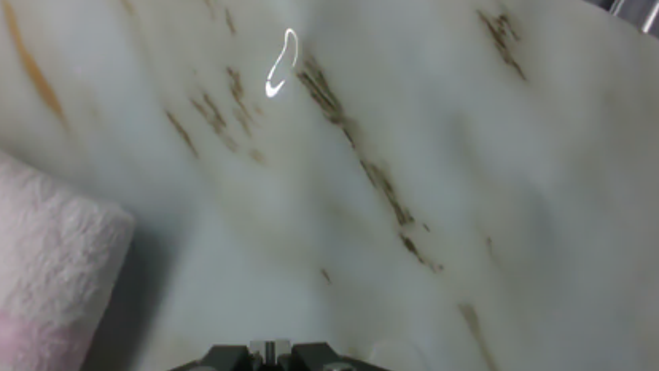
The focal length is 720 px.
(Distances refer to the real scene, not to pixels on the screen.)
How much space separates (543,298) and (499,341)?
0.104 ft

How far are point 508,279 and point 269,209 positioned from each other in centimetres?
12.8

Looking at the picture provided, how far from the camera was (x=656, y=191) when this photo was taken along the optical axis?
1.248 feet

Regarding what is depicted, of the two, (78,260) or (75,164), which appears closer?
(78,260)

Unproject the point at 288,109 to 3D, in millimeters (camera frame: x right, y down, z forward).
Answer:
(-21, -39, 369)

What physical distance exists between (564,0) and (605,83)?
0.05 meters

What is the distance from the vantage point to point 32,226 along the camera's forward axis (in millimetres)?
317

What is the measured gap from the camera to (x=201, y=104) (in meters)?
0.37

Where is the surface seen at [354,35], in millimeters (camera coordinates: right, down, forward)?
(13, -77, 368)

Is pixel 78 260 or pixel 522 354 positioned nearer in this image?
pixel 78 260

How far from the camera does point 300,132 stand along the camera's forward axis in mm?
370

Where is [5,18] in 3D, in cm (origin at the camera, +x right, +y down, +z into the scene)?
(-16.7, -8.6, 35.9)

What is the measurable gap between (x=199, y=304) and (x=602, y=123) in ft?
0.74

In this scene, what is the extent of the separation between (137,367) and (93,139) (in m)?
0.12

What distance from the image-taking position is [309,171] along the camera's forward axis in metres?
0.37

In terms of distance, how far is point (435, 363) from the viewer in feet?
1.25

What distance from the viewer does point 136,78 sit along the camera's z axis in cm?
36.5

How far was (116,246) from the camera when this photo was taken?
0.34 m

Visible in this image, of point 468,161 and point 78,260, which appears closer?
point 78,260

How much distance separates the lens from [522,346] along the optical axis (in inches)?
15.04
